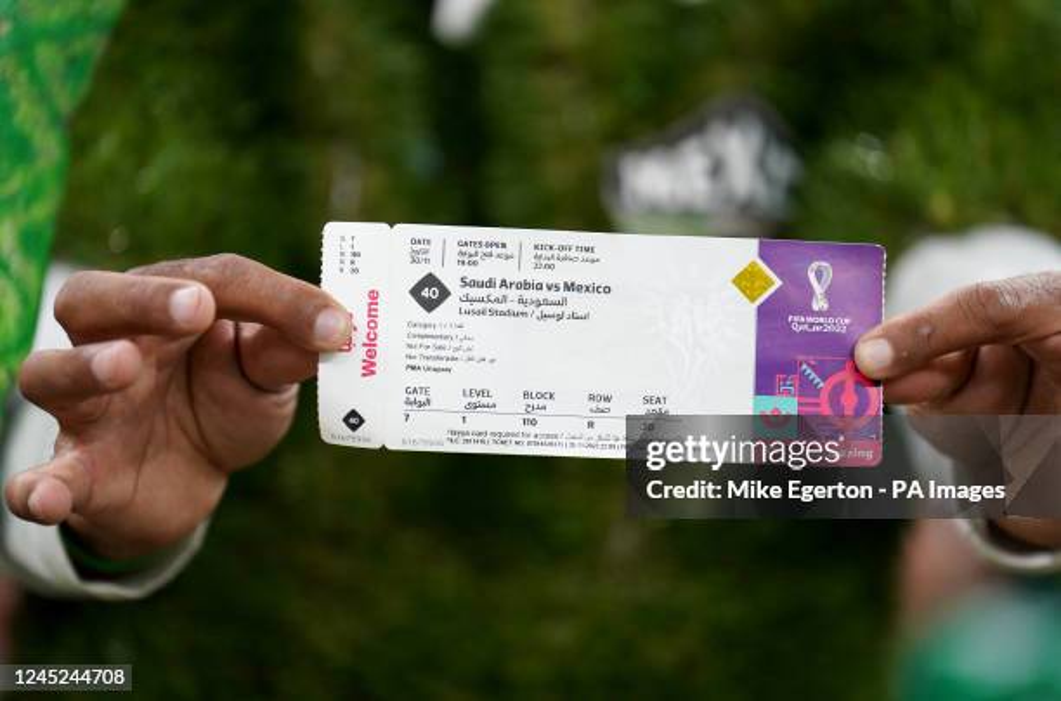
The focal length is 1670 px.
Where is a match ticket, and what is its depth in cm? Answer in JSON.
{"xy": [588, 337], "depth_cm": 59.9}
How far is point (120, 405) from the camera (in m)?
0.618
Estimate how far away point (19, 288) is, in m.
0.669
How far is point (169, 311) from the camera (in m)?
0.583
